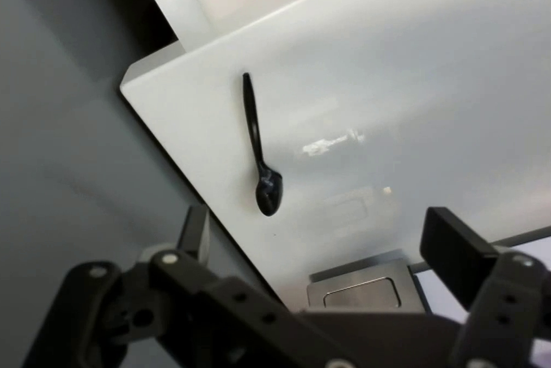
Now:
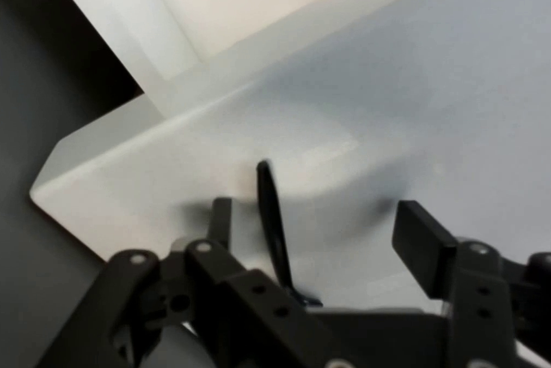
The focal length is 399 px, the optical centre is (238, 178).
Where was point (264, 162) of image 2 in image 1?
[247, 73]
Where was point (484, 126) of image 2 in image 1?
[363, 59]
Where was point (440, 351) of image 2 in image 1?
on the gripper
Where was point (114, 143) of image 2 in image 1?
[167, 60]
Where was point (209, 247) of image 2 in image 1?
on the gripper
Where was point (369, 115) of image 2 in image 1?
[302, 50]
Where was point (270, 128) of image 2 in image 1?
[250, 54]
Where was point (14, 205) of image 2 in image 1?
[108, 94]
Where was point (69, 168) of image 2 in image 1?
[141, 74]
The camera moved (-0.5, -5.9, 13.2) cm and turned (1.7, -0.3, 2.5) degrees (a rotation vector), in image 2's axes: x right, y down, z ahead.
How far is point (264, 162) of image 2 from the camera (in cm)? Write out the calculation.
In image 1: (247, 73)
Lens distortion: small
Corrected for the turn = (247, 73) rotated by (-1.7, 0.3, -2.5) degrees = (245, 85)
Shift in y = 85 − 162 = -77 px
Pixels from centre = 85 − 178 = -93 px
Depth = (focal length × move down − pixels from centre × move ahead) ÷ shift = (399 × (-5.9) − (-93) × 13.2) ÷ (-77) = (-2354.1 − (-1227.6)) ÷ (-77) = -1126.5 ÷ (-77) = 14.6 cm
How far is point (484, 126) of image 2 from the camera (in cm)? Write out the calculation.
In image 1: (363, 59)
Lens distortion: small
Corrected for the turn = (363, 59) rotated by (-1.7, 0.3, -2.5) degrees = (359, 66)
Shift in x = 359 − 484 = -125 px
Pixels from centre = 359 − 238 = 121 px
Depth = (focal length × move right − pixels from centre × move ahead) ÷ shift = (399 × (-0.5) − 121 × 13.2) ÷ (-125) = (-199.5 − 1597.2) ÷ (-125) = -1796.7 ÷ (-125) = 14.4 cm
